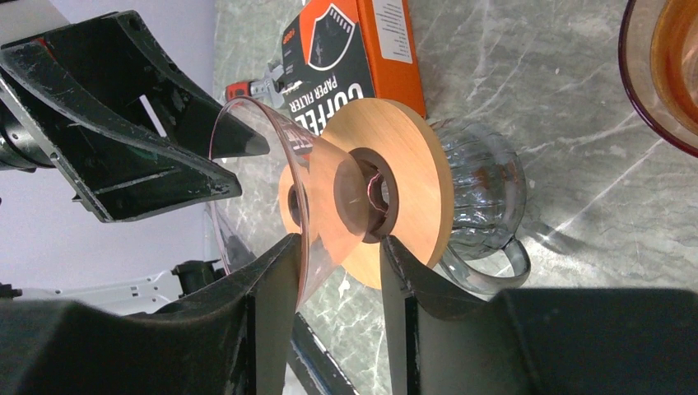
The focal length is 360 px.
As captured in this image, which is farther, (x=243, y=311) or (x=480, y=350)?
(x=243, y=311)

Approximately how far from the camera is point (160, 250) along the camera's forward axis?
0.858m

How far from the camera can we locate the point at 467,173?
8.89 inches

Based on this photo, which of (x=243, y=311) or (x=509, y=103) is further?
(x=509, y=103)

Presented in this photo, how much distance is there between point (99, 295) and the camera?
491 mm

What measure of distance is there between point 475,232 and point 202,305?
193mm

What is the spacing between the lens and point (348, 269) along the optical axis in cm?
25.1

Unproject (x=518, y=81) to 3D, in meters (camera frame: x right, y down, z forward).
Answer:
(0.114, -0.079, 0.247)

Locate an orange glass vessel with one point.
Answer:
(667, 67)

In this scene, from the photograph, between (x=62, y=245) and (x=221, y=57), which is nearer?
(x=221, y=57)

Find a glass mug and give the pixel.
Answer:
(486,189)

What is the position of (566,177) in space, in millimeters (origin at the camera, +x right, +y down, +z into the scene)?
(138, -12, 231)

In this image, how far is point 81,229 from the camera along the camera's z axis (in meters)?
0.725

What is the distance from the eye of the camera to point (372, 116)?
0.212 m

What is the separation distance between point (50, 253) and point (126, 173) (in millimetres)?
701

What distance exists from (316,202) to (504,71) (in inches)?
7.20

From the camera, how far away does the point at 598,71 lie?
210mm

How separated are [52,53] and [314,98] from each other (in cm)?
20.5

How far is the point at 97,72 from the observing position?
0.210 meters
